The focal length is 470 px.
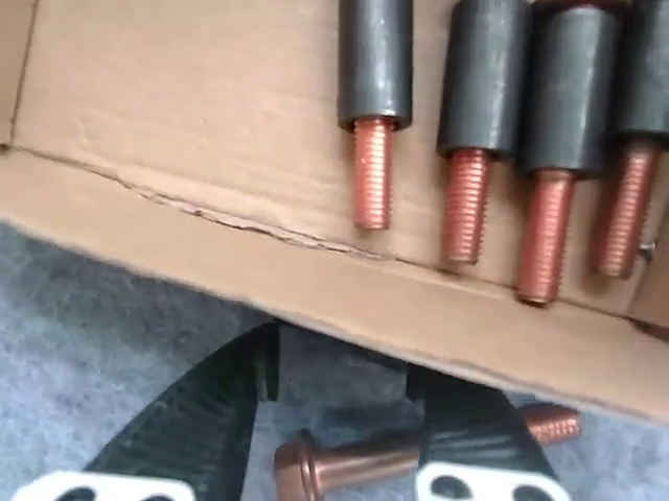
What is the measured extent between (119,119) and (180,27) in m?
0.029

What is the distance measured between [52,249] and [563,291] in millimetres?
143

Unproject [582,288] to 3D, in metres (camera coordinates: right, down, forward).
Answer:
(0.063, 0.011, 0.118)

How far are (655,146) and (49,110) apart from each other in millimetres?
152

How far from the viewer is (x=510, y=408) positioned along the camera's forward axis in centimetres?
9.6

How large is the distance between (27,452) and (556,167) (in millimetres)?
166

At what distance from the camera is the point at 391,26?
10.6 cm

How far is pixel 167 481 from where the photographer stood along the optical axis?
0.075 m

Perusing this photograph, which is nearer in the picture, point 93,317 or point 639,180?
point 639,180

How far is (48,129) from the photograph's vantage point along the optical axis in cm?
13.1

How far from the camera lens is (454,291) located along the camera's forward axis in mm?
113

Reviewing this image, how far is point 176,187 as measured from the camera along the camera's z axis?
127 millimetres

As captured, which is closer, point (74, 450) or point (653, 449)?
point (653, 449)

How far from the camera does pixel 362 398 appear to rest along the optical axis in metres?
0.127

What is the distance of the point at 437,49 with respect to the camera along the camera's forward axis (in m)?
0.119

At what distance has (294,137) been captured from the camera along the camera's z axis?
4.85 inches

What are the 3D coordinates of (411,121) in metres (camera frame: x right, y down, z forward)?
(0.020, -0.028, 0.111)

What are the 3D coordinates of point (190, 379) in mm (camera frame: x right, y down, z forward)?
(-29, 29, 102)

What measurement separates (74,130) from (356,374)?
0.332 feet

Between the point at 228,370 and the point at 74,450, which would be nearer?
the point at 228,370

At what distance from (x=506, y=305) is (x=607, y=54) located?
2.30 inches
